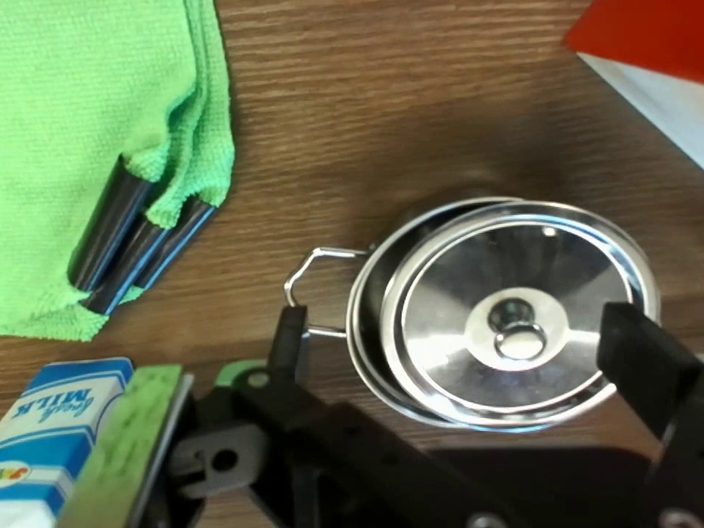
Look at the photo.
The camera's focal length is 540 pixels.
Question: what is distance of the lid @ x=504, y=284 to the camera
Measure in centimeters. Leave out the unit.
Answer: 17.7

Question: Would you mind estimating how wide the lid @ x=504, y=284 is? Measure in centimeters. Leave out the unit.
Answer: 9.3

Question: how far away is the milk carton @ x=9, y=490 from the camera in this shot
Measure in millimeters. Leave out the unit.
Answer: 178

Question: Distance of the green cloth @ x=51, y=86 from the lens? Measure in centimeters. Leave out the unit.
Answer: 18.1

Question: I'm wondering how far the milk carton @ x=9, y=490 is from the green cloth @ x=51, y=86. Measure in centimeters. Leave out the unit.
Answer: 13.5

